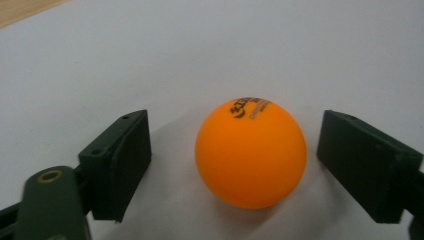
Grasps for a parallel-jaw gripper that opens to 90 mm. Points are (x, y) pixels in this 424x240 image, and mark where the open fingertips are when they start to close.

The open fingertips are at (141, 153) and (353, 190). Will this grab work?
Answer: Yes

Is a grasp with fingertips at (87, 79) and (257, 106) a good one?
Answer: No

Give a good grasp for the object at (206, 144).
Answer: [[179, 133], [316, 200]]

